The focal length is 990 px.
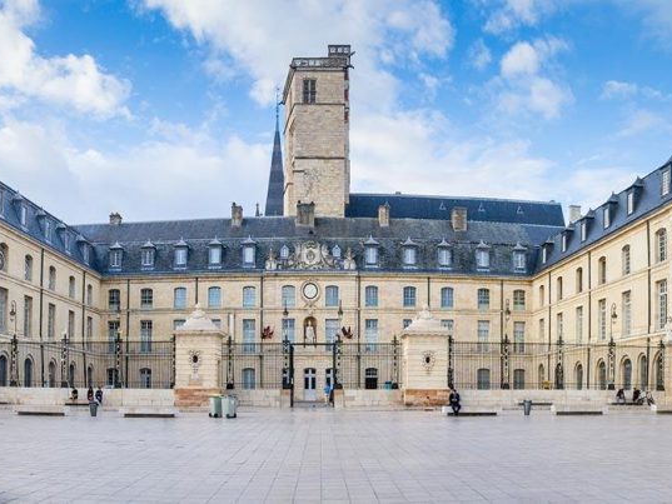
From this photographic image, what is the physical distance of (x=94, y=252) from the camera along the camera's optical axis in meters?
63.5

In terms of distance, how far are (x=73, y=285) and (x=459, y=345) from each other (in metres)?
23.4

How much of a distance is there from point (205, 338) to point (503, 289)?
32476 mm

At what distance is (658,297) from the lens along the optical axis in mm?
44184

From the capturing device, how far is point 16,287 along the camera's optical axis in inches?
1924

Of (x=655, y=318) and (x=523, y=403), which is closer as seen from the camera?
(x=523, y=403)

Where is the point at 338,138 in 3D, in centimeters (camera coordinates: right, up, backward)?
(18, 817, -7122)

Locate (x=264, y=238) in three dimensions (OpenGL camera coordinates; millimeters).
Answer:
(-4531, 875, -62931)

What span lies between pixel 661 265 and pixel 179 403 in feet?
72.7

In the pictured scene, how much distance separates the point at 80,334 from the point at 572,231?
29.4m

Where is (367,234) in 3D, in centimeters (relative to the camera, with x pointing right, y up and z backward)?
(201, 113, -6389)

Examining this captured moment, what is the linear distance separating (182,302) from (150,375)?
507cm

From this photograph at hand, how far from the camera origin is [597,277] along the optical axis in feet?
169

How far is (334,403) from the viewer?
37.3 m

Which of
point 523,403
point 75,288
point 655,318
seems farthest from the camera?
point 75,288

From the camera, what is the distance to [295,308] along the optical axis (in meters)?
60.8

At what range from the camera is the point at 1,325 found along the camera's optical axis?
47.2 m

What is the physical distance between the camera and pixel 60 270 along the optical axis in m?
55.4

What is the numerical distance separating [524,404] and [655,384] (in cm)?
1229

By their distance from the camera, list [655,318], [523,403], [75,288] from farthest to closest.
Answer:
1. [75,288]
2. [655,318]
3. [523,403]

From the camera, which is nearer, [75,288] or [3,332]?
[3,332]

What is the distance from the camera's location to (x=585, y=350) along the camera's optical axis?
51901 millimetres

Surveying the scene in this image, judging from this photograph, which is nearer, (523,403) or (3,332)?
(523,403)
